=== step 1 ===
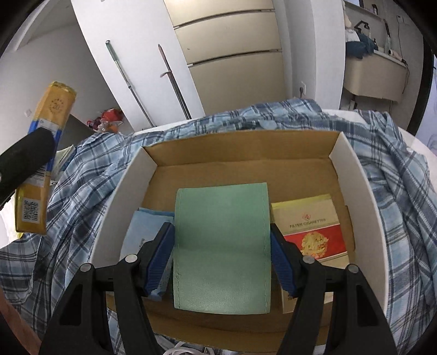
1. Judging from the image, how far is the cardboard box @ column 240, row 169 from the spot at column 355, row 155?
about 12.5 centimetres
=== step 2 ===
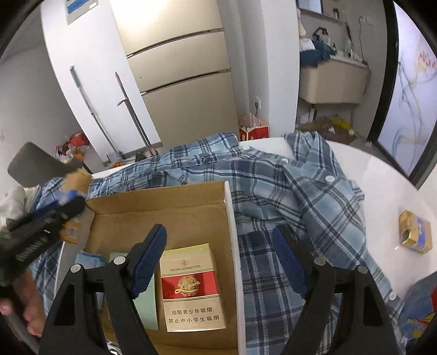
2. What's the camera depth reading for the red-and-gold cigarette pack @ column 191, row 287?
about 13.1 centimetres
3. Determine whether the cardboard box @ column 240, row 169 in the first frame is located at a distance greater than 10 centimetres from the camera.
yes
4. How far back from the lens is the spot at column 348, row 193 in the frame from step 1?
about 12.7 centimetres
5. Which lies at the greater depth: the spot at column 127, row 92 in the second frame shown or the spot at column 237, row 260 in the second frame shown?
the spot at column 127, row 92 in the second frame shown
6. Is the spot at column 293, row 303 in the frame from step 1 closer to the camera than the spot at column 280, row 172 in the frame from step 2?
yes
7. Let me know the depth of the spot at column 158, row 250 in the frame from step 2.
about 9.4 centimetres
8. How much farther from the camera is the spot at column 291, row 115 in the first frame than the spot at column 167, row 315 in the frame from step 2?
11.1 centimetres
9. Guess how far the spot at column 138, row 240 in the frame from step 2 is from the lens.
about 19.2 centimetres
